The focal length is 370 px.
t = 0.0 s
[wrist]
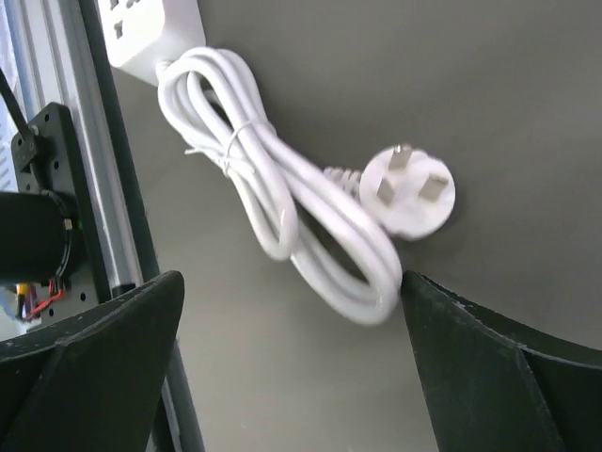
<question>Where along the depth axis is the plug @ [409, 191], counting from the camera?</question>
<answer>14 cm</answer>
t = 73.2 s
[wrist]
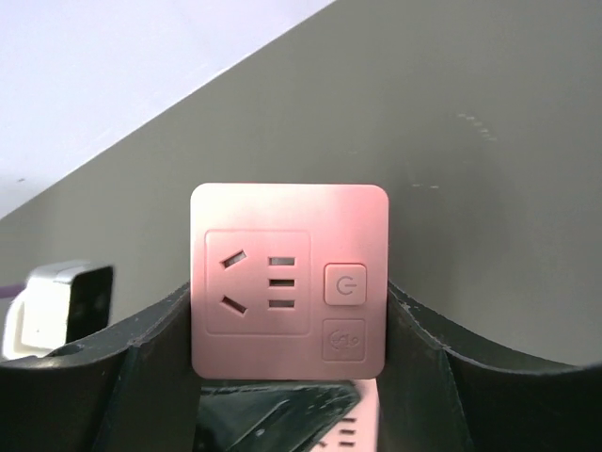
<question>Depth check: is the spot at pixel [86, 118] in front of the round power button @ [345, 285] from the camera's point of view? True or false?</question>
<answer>false</answer>
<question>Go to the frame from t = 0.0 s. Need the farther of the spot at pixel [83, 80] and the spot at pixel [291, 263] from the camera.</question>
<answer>the spot at pixel [83, 80]</answer>
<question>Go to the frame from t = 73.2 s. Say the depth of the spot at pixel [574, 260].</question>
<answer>19 cm</answer>
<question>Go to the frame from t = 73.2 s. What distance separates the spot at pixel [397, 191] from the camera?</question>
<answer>25 cm</answer>
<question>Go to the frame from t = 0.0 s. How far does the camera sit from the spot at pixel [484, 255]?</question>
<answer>15 cm</answer>
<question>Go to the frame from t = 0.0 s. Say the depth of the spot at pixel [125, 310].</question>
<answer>10 cm</answer>
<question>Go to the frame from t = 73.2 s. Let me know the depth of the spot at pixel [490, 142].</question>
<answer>22 cm</answer>
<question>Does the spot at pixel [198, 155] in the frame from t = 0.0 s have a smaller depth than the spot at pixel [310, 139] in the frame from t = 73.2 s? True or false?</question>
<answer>true</answer>
